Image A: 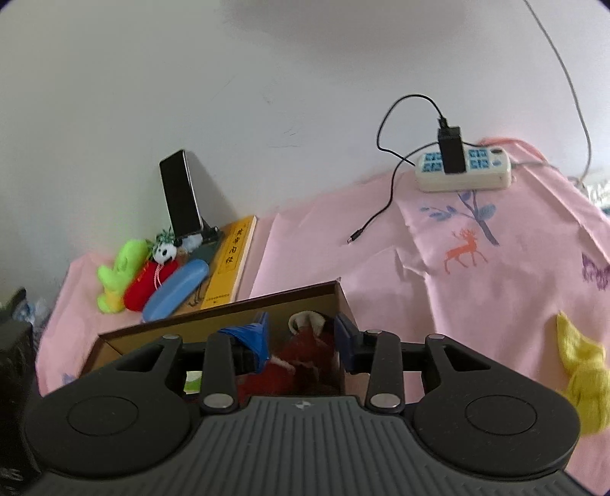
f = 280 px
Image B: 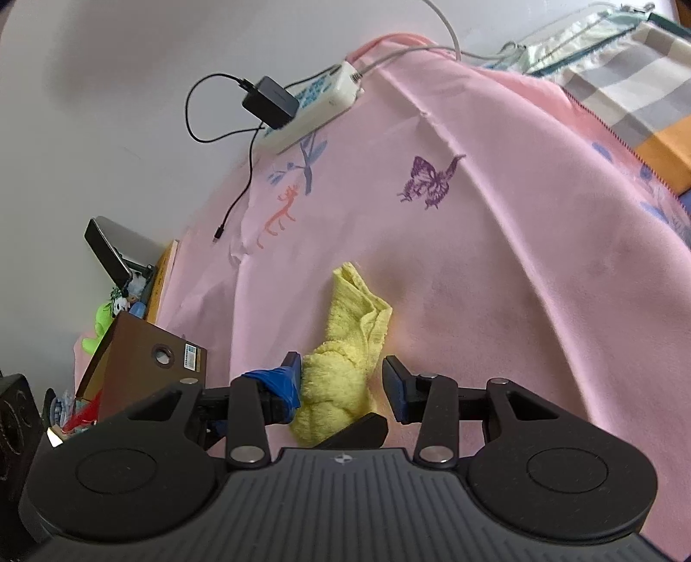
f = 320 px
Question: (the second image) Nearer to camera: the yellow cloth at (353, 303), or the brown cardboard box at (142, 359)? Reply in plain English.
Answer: I'd say the yellow cloth.

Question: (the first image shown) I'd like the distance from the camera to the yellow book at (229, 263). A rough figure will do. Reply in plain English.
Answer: That's 48 cm.

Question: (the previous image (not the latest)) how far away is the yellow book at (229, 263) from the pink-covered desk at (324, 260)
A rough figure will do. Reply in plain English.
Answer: Approximately 18 cm.

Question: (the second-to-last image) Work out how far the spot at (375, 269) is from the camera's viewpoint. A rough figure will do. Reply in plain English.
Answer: 35 cm, roughly.

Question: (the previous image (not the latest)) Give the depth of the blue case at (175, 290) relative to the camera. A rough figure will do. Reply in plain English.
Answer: Maybe 44 cm.

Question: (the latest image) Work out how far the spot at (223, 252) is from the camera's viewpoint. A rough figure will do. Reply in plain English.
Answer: Around 41 cm.

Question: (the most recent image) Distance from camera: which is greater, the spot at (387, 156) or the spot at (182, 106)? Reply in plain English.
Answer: The spot at (182, 106) is the more distant one.

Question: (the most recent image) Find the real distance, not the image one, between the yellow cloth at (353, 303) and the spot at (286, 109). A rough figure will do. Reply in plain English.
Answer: Approximately 30 cm.

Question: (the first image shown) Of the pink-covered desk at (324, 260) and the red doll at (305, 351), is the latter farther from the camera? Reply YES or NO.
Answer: NO

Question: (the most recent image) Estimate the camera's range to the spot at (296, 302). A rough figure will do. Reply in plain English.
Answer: The depth is 25 cm.

